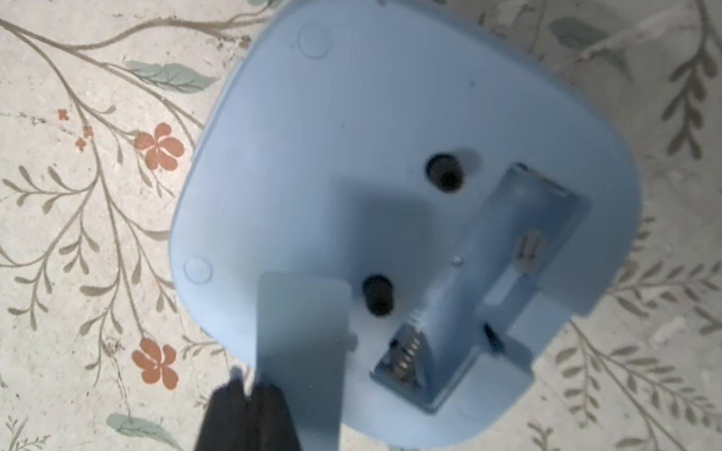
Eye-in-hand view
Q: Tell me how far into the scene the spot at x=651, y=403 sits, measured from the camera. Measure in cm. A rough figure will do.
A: 18 cm
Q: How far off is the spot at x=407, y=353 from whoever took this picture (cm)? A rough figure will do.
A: 13 cm
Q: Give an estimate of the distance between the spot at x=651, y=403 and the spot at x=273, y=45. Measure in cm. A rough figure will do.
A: 15 cm
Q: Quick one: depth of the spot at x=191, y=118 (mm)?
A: 146 mm
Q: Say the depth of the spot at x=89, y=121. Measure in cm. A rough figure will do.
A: 15 cm
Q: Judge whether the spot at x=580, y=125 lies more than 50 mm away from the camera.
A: yes
